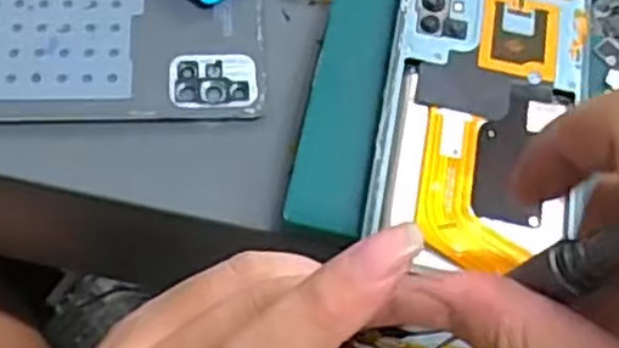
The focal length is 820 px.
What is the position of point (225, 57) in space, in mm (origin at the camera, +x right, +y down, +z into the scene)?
(-34, -47, 332)

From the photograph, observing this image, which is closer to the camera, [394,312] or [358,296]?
[358,296]

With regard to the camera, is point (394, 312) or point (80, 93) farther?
point (80, 93)

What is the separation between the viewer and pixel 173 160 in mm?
313

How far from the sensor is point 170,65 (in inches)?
12.93

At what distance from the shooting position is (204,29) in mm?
337

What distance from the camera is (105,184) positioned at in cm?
30.6

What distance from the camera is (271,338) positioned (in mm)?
201

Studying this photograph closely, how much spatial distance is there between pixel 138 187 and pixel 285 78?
2.93 inches

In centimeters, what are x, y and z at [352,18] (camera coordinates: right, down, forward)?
(1.7, -6.2, 32.6)

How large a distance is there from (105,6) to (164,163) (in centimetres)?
7.6

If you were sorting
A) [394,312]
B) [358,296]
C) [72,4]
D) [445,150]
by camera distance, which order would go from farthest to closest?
[72,4] → [445,150] → [394,312] → [358,296]

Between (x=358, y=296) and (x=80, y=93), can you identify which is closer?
(x=358, y=296)

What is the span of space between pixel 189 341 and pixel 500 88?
0.15 meters

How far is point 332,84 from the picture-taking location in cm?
31.6

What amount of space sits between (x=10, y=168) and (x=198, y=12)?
0.328ft

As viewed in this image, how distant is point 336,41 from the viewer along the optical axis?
32.2 centimetres

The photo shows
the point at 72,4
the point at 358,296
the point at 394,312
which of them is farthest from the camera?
the point at 72,4

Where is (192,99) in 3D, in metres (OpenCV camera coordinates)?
(-0.047, -0.030, 0.325)

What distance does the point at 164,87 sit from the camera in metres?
0.33

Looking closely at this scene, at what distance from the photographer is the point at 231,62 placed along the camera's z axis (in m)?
0.33

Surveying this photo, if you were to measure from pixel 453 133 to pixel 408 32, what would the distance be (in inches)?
1.82
